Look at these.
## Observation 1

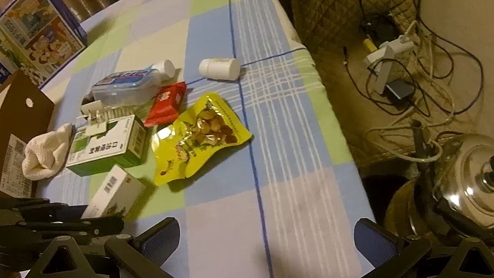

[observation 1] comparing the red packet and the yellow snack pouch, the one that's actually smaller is the red packet.
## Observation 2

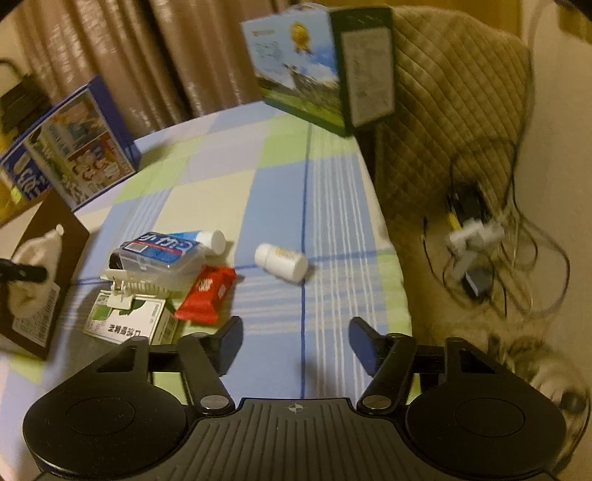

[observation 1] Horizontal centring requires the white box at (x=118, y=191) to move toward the right.
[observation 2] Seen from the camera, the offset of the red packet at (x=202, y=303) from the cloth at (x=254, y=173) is 2.5 centimeters to the left, 16.5 centimeters down and 14.4 centimeters back.
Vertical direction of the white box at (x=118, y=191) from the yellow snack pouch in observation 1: down
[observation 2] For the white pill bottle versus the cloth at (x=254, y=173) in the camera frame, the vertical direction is down.
